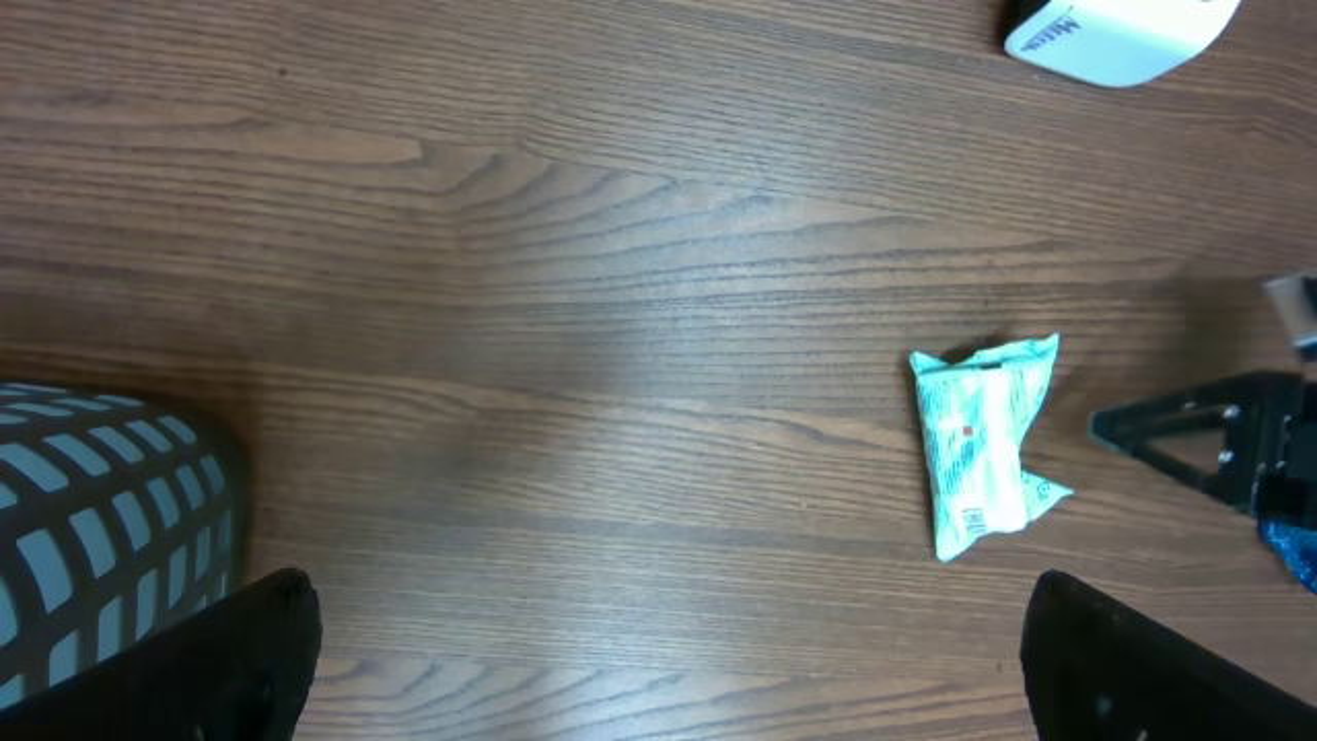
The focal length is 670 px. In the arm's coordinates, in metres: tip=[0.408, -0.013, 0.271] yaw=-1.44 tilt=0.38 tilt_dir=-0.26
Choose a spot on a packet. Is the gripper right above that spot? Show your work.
Packet: pixel (988, 443)
Where the gripper would land: (583, 380)
Gap right in the picture ≈ 0.231 m
Gap up in the picture ≈ -0.035 m
Picture right, in the arm's axes = (cos(yaw), sin(yaw)) = (cos(-1.44), sin(-1.44)) = (0.130, -0.991)
Picture up, in the arm's axes = (-sin(yaw), cos(yaw)) = (0.991, 0.130)
Move = gap right × picture right + gap up × picture up = 0.231 × (0.130, -0.991) + (-0.035) × (0.991, 0.130) = (-0.005, -0.233) m
Target = tip + move = (0.408, -0.013) + (-0.005, -0.233) = (0.403, -0.246) m
Length of the move = √((-0.005)² + (-0.233)²) = 0.233 m
Lined up (within 0.02 m)? 0.233 ≥ 0.02, so no
